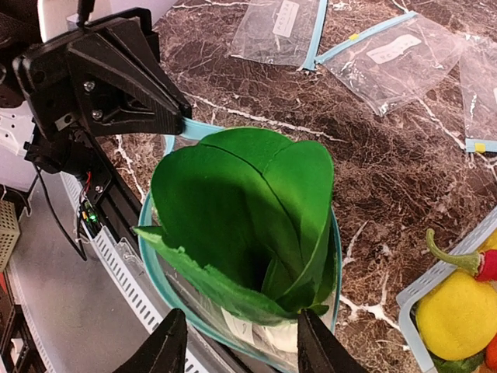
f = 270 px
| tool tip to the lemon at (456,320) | 16.8 centimeters |
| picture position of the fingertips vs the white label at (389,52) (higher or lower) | lower |
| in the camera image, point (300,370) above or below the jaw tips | below |
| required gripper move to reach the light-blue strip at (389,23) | 22.3 centimeters to the right / 17.8 centimeters up / 32.3 centimeters forward |
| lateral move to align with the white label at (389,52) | 19.8 centimeters to the right |
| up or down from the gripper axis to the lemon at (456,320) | down |
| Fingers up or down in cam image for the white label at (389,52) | up |
